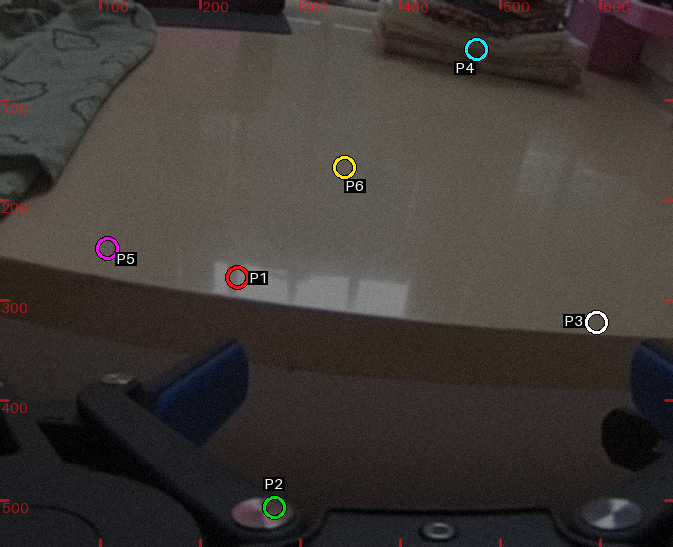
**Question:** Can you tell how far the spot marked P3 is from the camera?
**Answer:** 11.9 in

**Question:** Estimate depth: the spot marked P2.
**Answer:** 2.6 in

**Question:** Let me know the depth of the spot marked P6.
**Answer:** 16.4 in

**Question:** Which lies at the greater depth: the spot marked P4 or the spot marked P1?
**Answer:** the spot marked P4

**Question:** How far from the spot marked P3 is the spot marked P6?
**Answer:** 8.1 in

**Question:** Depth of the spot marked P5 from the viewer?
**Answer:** 11.8 in

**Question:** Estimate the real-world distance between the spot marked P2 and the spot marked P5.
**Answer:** 10.3 in

